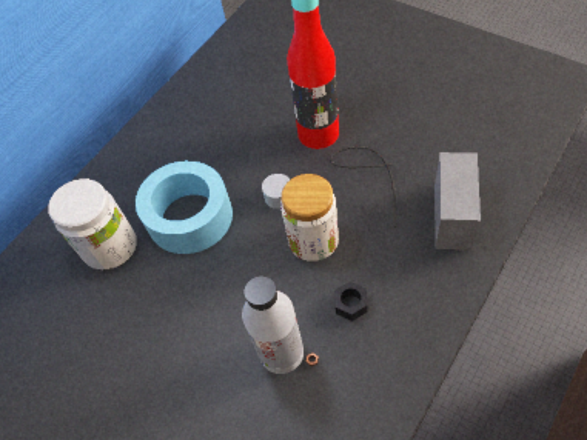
How far away from the viewer does the jar near <310, 217> sit, in inches? Leave out the unit.
26.5
What's the distance from my viewpoint to the bottle near <311, 71>, in inches? Leave out the unit.
29.3
Along the viewing direction, how far away is the surface at <362, 331>, in inches? Leave out the unit.
27.3
How far away does the surface at <321, 257> sit from the point where this was shot, in inches? Leave out the unit.
29.3
